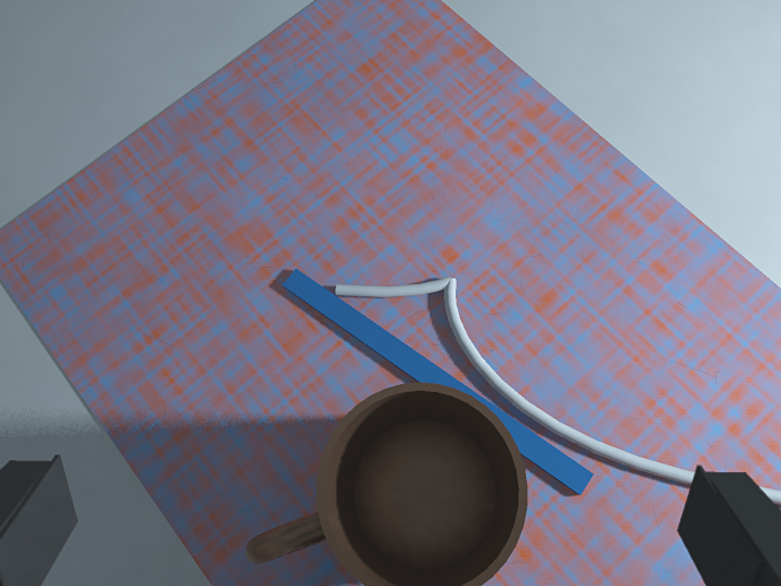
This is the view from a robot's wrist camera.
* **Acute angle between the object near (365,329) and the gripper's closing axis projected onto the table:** 35 deg
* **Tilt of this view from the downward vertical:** 19 deg
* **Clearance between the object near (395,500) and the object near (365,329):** 0.5 cm
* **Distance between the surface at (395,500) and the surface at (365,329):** 8.4 cm
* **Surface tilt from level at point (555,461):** 0 deg
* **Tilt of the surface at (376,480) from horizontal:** 0 deg
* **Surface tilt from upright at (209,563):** 90 deg
